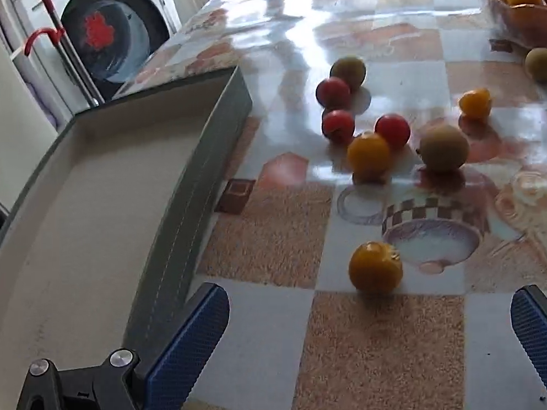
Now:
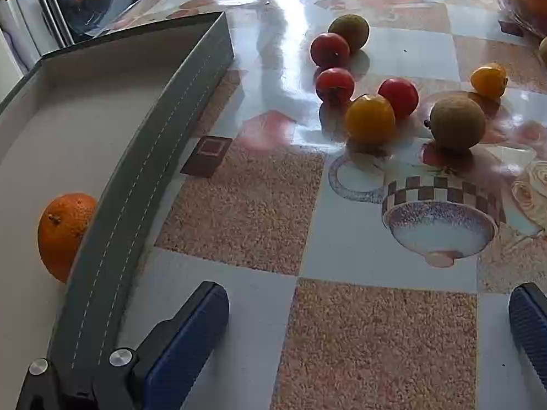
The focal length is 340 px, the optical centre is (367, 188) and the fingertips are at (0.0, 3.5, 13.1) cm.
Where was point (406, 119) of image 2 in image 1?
[401, 149]
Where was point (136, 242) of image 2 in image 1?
[185, 272]
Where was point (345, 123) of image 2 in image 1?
[347, 159]
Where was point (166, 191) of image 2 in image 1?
[206, 228]
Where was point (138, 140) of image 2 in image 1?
[180, 188]
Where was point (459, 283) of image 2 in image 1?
[448, 286]
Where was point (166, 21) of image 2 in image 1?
[187, 79]
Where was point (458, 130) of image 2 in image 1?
[445, 156]
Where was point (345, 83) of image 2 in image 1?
[345, 123]
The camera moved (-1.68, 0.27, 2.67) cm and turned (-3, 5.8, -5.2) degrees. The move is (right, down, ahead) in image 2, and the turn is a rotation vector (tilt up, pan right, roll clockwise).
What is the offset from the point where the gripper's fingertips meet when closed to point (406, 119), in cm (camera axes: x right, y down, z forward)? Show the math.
In image 1: (401, 149)
Lens distortion: small
With the camera's turn undone = (401, 149) rotated by (3, -5.8, 5.2) degrees = (371, 133)
Parallax in x = 371 − 406 = -35 px
Pixels from centre = 371 − 367 = 4 px
Depth = (focal length × move right − pixels from centre × move ahead) ÷ parallax = (340 × (-1.68) − 4 × 2.67) ÷ (-35) = (-571.2 − 10.68) ÷ (-35) = -581.88 ÷ (-35) = 16.6 cm
Right of the camera = (x − centre x) × depth ÷ focal length = (406 − 367) × 16.6 ÷ 340 = 1.9 cm
Down from the camera = (y − centre y) × depth ÷ focal length = (119 − 188) × 16.6 ÷ 340 = -3.4 cm
From the fingertips = (right, down, depth) − fingertips = (1.9, -3.4, 16.6) − (0.0, 3.5, 13.1) = (1.9, -6.9, 3.5) cm
Between the fingers? no
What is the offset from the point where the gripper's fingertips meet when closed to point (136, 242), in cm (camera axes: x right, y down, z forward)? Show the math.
In image 1: (185, 272)
Lens distortion: too large to triangulate
Depth by eye ≈ 11.6 cm
Right of the camera ≈ -9.6 cm
Down from the camera ≈ 2.2 cm
From the fingertips = (right, down, depth) − fingertips = (-9.6, 2.2, 11.6) − (0.0, 3.5, 13.1) = (-9.6, -1.3, -1.5) cm
Between the fingers? no
